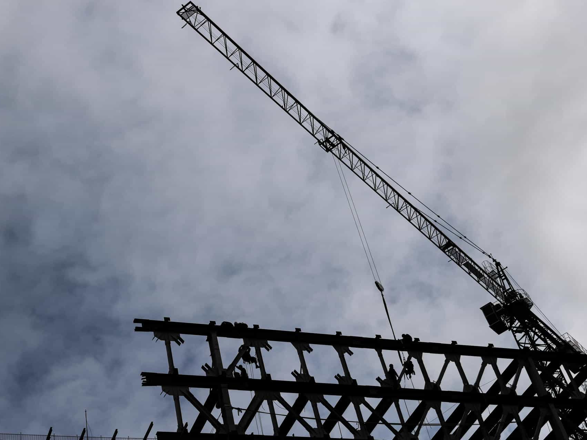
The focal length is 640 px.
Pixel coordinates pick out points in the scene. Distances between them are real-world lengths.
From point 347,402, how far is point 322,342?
1.99 metres

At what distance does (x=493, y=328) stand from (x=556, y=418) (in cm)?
3467

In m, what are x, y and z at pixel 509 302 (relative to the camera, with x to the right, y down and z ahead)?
(18.99, 7.26, 56.22)

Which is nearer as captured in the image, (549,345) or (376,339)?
(376,339)

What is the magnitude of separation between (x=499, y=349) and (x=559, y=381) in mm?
30186

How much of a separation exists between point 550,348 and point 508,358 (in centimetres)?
3617

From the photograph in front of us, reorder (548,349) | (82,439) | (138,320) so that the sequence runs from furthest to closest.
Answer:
(548,349), (82,439), (138,320)

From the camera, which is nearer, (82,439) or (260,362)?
(260,362)

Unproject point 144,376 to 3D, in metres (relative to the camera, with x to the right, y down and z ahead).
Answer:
(-3.86, 4.06, 16.62)

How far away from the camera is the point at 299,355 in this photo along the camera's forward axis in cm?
1953

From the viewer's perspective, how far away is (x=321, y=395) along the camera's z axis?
18518mm

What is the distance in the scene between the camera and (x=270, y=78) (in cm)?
5618

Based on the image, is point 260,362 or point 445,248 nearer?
point 260,362

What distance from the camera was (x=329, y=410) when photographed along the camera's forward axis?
18.6 meters

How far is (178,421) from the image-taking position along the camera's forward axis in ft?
53.8

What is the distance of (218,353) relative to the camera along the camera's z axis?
1815 centimetres

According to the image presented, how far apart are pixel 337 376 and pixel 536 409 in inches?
282

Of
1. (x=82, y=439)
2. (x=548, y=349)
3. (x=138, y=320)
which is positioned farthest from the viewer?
(x=548, y=349)

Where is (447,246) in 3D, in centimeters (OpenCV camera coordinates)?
(1355, 234, 5631)

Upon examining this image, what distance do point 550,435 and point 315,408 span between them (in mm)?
8646

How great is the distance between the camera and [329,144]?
186 ft

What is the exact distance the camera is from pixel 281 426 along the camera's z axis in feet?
59.7

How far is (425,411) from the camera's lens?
1982 cm
